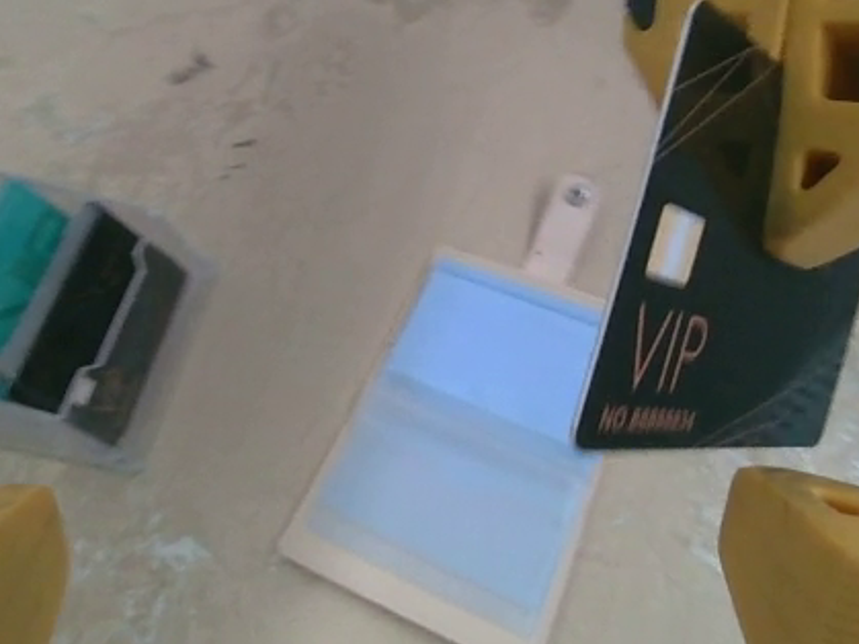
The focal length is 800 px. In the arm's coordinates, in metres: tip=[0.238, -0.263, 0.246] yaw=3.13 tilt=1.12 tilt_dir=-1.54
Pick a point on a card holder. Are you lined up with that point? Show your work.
Card holder: at (447, 470)
Where the gripper would land if lowered vertically: below the picture
Offset right in the picture ~ 0.008 m
Offset up in the picture ~ 0.089 m
Picture right, in the arm's axes = (cos(yaw), sin(yaw)) = (cos(3.13), sin(3.13)) = (-1.000, 0.012)
Picture up, in the arm's axes = (-sin(yaw), cos(yaw)) = (-0.012, -1.000)
Move = offset right * picture right + offset up * picture up = 0.008 * (-1.000, 0.012) + 0.089 * (-0.012, -1.000) = (-0.009, -0.089) m
Goal = tip + move = (0.238, -0.263) + (-0.009, -0.089) = (0.229, -0.352) m
Distance to move = sqrt((-0.009)**2 + (-0.089)**2) = 0.089 m
Lined up (within 0.02 m)? 0.089 >= 0.02, so no
